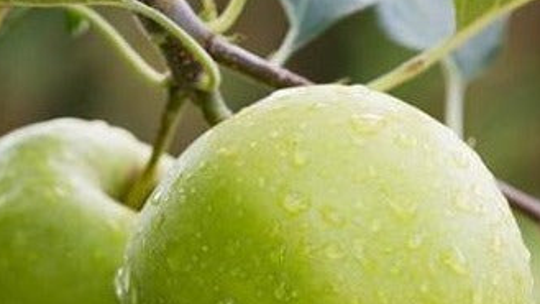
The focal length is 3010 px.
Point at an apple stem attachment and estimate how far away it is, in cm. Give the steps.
Position in the image: (158, 148)
Edges: (133, 207), (183, 89)
Size in the image = sqrt((183 - 133)**2 + (207 - 89)**2) = 128 px
True size ~ 2.6 cm
Depth = focal length * true size / size in the image = 3010 * 2.6 / 128 = 61.1 cm
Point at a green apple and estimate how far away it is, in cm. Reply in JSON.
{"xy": [329, 303], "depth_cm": 49.9}
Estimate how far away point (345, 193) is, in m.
0.505
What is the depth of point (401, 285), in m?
0.502
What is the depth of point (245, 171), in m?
0.512
